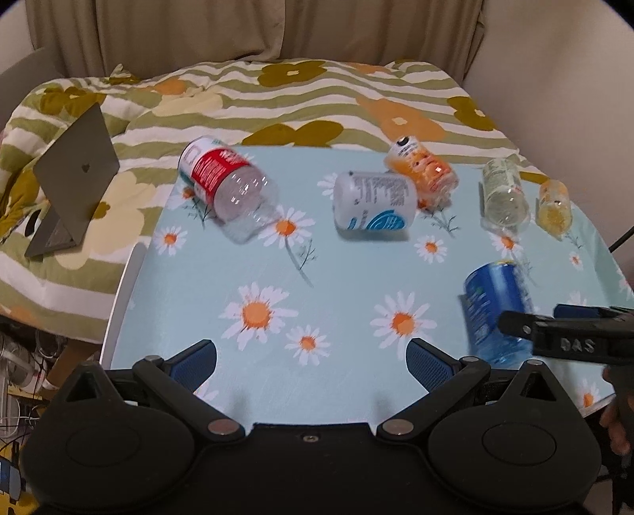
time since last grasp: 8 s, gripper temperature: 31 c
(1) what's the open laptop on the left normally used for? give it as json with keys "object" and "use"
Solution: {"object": "laptop", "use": "computing tasks like browsing, typing and watching videos"}
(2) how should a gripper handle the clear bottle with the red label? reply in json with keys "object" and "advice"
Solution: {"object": "clear bottle with a red label", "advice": "grip it gently around the body so the thin plastic doesn't crush, and keep it from rolling"}
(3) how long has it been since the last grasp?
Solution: it's been 8 seconds since the last grasp.
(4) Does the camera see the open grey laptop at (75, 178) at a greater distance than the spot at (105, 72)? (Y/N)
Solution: N.
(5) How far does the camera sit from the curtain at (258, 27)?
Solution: 91.5 cm.
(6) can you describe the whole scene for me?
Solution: a table with a light blue floral cover has several bottles and a blue can lying on it, with black gripper jaws in the foreground. behind it is a bed with a striped, flowery cover and an open laptop on the left. beige drapery hangs at the back.
